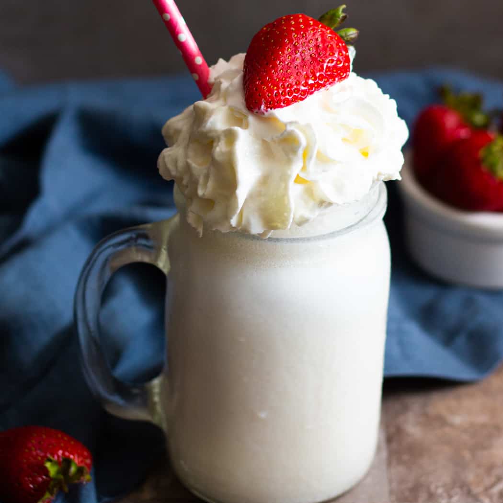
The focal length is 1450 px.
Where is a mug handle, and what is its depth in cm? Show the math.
Location: (90, 318)
Endpoints: (114, 413), (120, 231)
Span in pixels = sqrt((120 - 114)**2 + (413 - 231)**2) = 182 px
Physical span ~ 6.8 cm
Distance from the camera = focal length * physical span / span in pixels = 1450 * 6.8 / 182 = 54.2 cm
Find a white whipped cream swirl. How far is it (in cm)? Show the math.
Location: (280, 152)
Endpoints: (159, 171), (406, 135)
Span in pixels = sqrt((406 - 159)**2 + (171 - 135)**2) = 250 px
Physical span ~ 8.2 cm
Distance from the camera = focal length * physical span / span in pixels = 1450 * 8.2 / 250 = 47.6 cm
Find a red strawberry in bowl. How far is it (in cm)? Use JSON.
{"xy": [484, 175], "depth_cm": 66.5}
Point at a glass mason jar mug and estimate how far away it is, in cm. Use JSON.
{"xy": [258, 354], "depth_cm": 50.6}
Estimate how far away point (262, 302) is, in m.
0.498
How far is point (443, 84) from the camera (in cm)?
78.2
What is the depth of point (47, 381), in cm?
58.5
